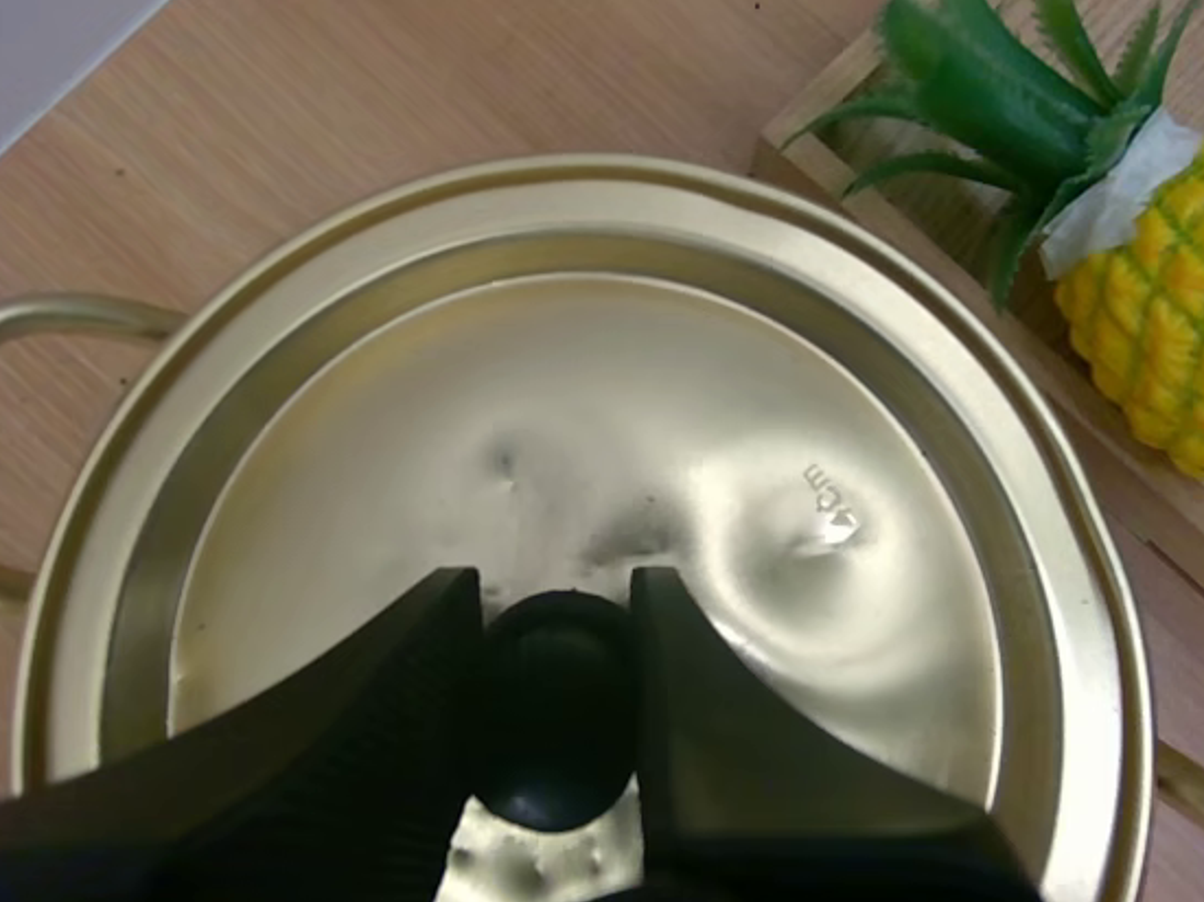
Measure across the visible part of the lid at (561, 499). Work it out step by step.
Real span ≈ 16.1 cm
Edge pixels: (100, 441), (1115, 570)
Apparent span = √((1115 - 100)² + (570 - 441)²) = 1023 px
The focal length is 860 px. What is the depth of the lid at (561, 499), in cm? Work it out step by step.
Distance = focal length × real span / apparent span = 860 × 16.1 / 1023 = 13.5 cm
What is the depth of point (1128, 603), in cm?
12.8
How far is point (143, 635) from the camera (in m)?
0.136
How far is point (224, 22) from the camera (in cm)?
22.6
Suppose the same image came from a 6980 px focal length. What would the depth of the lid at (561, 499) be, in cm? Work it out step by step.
Distance = focal length × real span / apparent span = 6980 × 16.1 / 1023 = 109.9 cm
